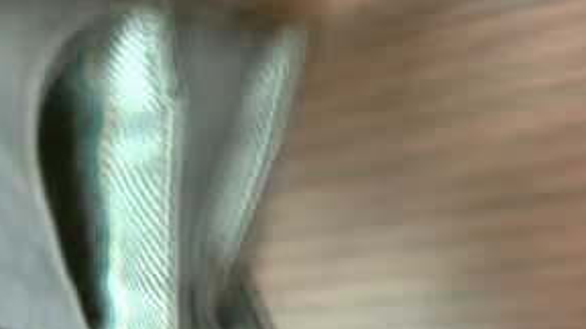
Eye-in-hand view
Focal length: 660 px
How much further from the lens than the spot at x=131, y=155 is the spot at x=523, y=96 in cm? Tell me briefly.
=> 5.4 centimeters farther.
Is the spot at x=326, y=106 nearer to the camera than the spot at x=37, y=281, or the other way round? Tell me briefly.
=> Should be the spot at x=37, y=281.
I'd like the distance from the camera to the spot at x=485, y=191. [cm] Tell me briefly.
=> 19.6 centimeters or so.
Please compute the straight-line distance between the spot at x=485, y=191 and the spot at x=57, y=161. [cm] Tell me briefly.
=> 12.1 centimeters or so.
